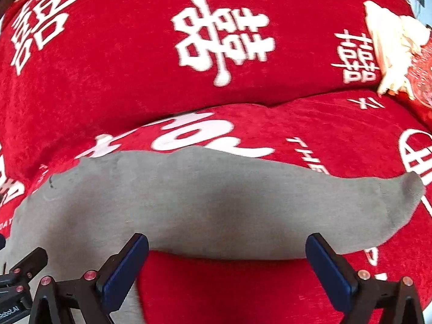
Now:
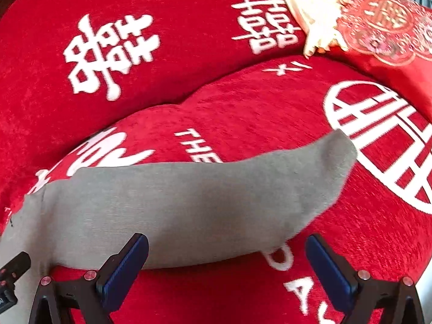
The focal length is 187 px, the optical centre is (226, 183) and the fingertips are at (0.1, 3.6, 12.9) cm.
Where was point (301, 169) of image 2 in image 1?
[389, 195]
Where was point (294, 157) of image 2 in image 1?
[385, 185]
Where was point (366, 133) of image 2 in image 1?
[424, 177]
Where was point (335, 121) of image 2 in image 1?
[406, 163]
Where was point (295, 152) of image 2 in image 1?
[386, 181]
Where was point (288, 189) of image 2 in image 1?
[381, 207]
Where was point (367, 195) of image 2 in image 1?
[422, 221]
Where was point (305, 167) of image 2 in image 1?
[392, 194]
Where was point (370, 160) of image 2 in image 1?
[426, 197]
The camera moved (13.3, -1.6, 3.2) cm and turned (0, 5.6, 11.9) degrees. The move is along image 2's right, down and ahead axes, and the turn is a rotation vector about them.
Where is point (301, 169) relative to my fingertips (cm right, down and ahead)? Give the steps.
Same point in image 1: (389, 195)
Lens distortion: too large to triangulate
Estimated depth ≈ 17.3 cm
Right of the camera ≈ 7.4 cm
Down from the camera ≈ -1.4 cm
From the fingertips = (right, down, depth) - fingertips = (7.4, -1.4, 17.3) - (0.1, 3.6, 12.9) = (7.3, -5.0, 4.4) cm
Between the fingers? no
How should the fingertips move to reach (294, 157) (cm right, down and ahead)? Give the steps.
Same point in image 1: (385, 185)
Lens distortion: too large to triangulate
Estimated depth ≈ 18.2 cm
Right of the camera ≈ 7.0 cm
Down from the camera ≈ -2.6 cm
From the fingertips = (right, down, depth) - fingertips = (7.0, -2.6, 18.2) - (0.1, 3.6, 12.9) = (6.9, -6.2, 5.3) cm
Between the fingers? no
